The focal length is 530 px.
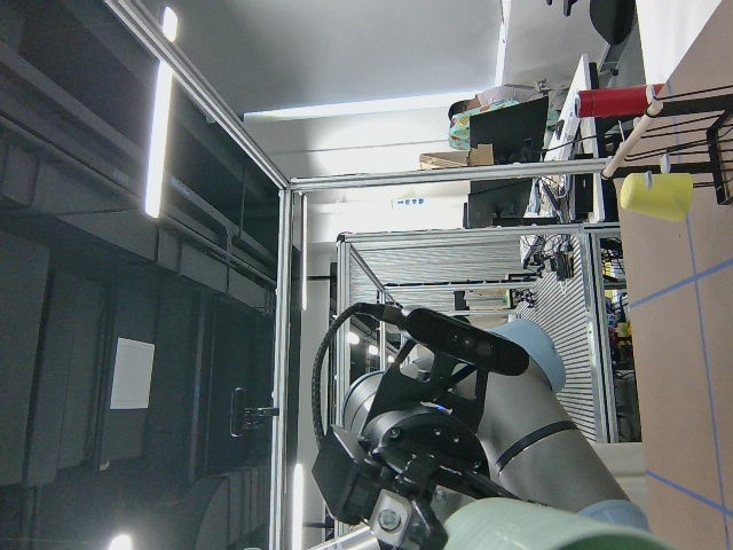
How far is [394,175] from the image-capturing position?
5.271 ft

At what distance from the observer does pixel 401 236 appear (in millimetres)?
2361

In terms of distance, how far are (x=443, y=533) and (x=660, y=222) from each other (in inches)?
44.16

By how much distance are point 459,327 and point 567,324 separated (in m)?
2.093

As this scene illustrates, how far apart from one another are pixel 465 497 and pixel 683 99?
101.1 centimetres

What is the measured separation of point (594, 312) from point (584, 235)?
29.1 cm

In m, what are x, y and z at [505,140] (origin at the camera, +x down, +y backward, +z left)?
(-0.597, -2.378, -0.625)

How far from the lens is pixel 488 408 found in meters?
0.449

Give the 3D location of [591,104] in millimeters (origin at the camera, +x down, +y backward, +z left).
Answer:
(-409, -1284, -547)

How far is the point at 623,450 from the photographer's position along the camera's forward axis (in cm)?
161.4

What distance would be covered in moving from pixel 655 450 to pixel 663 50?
0.904 metres

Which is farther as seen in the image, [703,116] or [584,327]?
[584,327]

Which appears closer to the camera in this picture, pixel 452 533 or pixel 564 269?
pixel 452 533

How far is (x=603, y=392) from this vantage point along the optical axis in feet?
6.062

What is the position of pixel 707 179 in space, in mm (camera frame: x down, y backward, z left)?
(-161, -902, -583)

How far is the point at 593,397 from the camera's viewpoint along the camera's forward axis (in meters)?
1.895

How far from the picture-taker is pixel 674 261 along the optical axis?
3.481ft

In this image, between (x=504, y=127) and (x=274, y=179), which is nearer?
(x=274, y=179)

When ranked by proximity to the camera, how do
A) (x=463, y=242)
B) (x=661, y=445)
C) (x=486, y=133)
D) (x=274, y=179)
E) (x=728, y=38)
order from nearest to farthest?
(x=728, y=38) < (x=661, y=445) < (x=274, y=179) < (x=486, y=133) < (x=463, y=242)

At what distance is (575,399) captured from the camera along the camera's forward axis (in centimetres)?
216.9

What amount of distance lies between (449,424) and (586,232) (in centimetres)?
184.1

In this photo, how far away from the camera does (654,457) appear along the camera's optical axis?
122.7 cm

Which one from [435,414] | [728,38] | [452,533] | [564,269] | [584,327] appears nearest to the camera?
[452,533]
